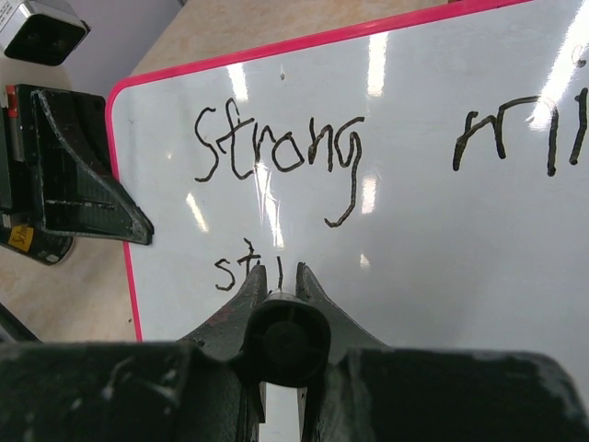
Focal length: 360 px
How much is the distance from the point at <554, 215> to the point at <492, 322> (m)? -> 0.056
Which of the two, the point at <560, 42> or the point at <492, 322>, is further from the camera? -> point at <492, 322>
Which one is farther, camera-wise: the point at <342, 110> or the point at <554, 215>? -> point at <342, 110>
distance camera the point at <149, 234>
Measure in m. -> 0.254
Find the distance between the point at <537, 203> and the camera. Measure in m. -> 0.148
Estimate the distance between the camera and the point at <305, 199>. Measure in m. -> 0.197
